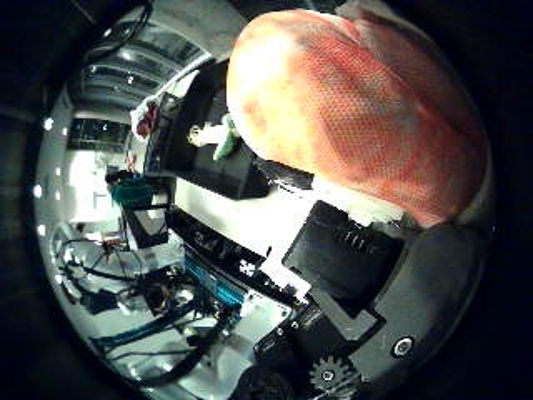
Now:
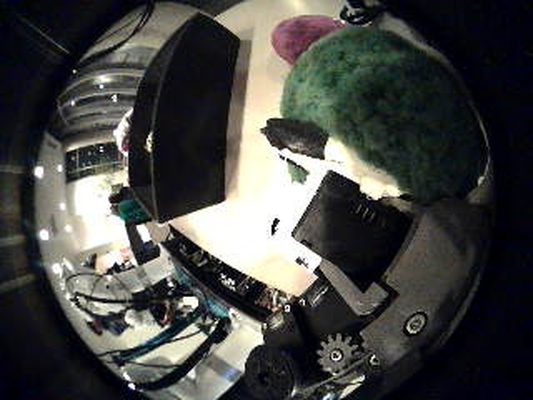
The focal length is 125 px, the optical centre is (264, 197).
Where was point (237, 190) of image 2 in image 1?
[279, 190]
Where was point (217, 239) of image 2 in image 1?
[248, 227]
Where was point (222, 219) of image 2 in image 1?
[259, 210]
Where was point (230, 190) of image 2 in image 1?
[273, 189]
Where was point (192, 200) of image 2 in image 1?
[256, 189]
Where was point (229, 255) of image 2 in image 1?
[256, 241]
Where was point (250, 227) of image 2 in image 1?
[284, 217]
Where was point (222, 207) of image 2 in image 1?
[262, 201]
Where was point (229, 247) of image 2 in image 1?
[258, 234]
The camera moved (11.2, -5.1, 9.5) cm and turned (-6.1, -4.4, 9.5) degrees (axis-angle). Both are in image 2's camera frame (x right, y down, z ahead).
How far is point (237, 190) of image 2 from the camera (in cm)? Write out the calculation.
In image 1: (279, 190)
Lens distortion: small
With the camera's turn undone = (279, 190) rotated by (6.1, 4.4, -9.5) degrees = (287, 173)
Disparity in x = 287 − 237 = 50 px
Pixels from centre = 287 − 264 = 23 px
Depth = (focal length × move right − pixels from centre × move ahead) / disparity = (125 × 11.2 − 23 × 9.5) / 50 = (1400 − 218.5) / 50 = 1181.5 / 50 = 23.6 cm
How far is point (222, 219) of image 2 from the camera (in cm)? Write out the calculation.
In image 1: (259, 210)
Lens distortion: small
With the camera's turn undone = (259, 210) rotated by (6.1, 4.4, -9.5) degrees = (270, 197)
Disparity in x = 270 − 222 = 48 px
Pixels from centre = 270 − 264 = 6 px
Depth = (focal length × move right − pixels from centre × move ahead) / disparity = (125 × 11.2 − 6 × 9.5) / 48 = (1400 − 57) / 48 = 1343 / 48 = 28.0 cm
